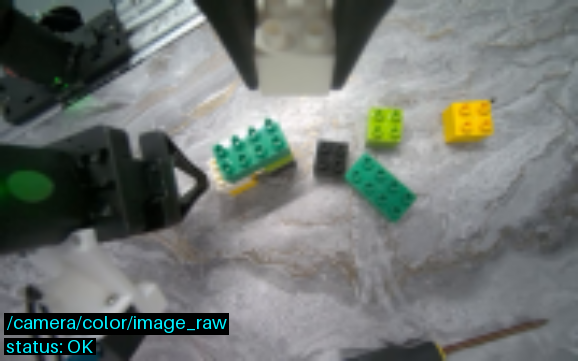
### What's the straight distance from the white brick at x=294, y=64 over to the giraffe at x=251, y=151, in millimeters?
Around 109 millimeters.

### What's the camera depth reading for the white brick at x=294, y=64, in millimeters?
Around 75 millimeters.

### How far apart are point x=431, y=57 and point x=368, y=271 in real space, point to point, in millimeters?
Around 228 millimeters.

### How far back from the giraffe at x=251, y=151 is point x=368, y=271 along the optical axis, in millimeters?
Around 29 millimeters.

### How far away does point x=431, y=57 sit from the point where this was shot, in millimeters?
Around 223 millimeters.

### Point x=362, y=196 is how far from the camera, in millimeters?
Around 207 millimeters.

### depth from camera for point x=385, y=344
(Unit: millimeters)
Around 195 millimeters.

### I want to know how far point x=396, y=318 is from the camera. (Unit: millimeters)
Around 196 millimeters.

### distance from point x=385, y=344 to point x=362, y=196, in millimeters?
Around 134 millimeters.

